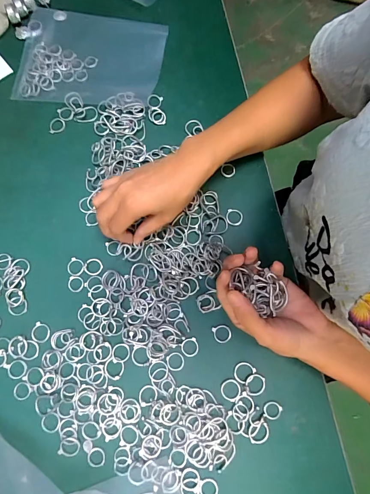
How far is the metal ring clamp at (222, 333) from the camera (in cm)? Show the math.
Opposite edges: (212, 334), (231, 334)
True span ≈ 2.2 cm
Apparent span = 231 - 212 = 19 px
Focal length ≈ 310 px
Distance from the camera = focal length · true span / apparent span = 310 · 2.2 / 19 = 35.9 cm
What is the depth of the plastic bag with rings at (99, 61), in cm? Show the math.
Opposite edges: (22, 52), (159, 72)
True span ≈ 19.6 cm
Apparent span = √((159 - 22)² + (72 - 52)²) = 138 px
Distance from the camera = focal length · true span / apparent span = 310 · 19.6 / 138 = 44.0 cm
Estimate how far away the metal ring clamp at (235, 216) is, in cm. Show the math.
Opposite edges: (234, 209), (234, 226)
True span ≈ 2.2 cm
Apparent span = 226 - 209 = 17 px
Distance from the camera = focal length · true span / apparent span = 310 · 2.2 / 17 = 40.1 cm
